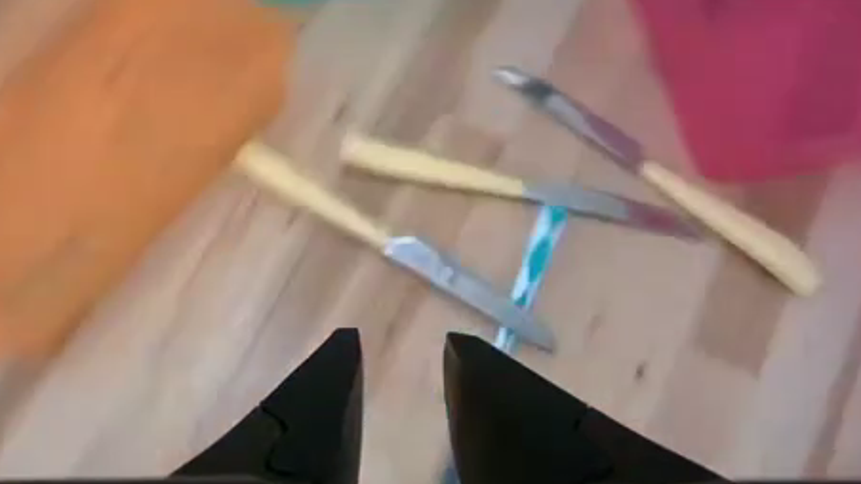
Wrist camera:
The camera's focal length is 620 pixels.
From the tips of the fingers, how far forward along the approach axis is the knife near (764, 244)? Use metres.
~0.225 metres.
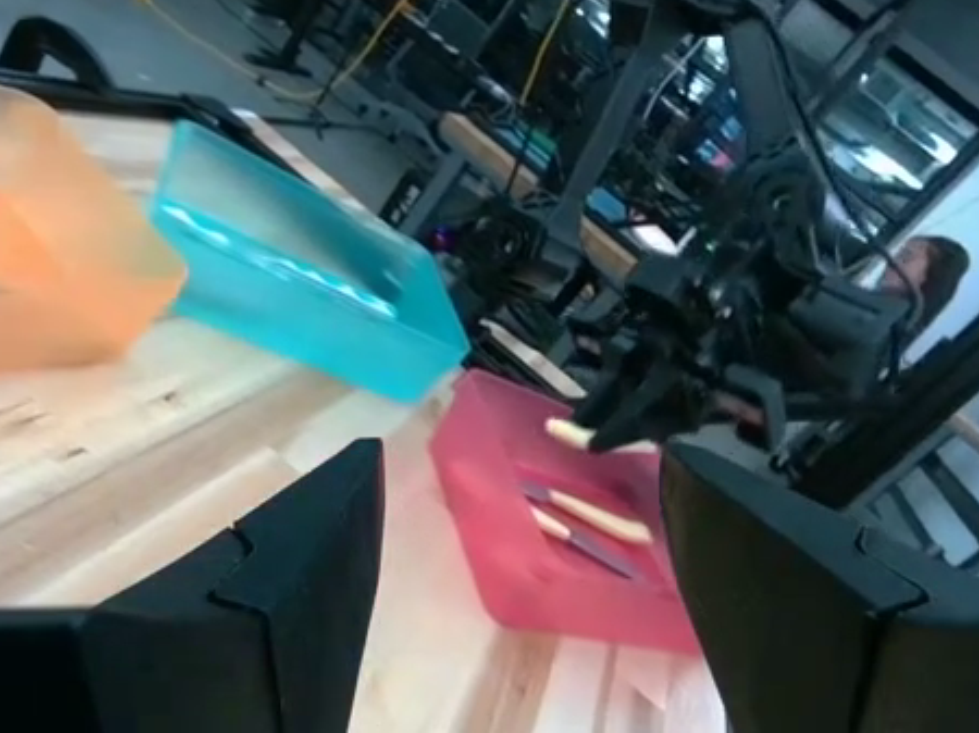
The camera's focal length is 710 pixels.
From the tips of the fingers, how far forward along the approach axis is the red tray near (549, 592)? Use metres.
~0.247 metres.
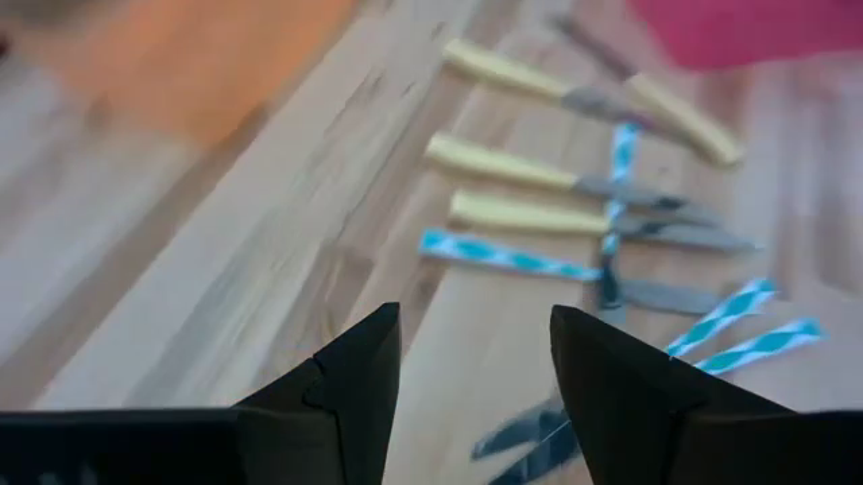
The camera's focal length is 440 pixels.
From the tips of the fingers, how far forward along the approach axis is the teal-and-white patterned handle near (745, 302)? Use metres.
~0.161 metres.
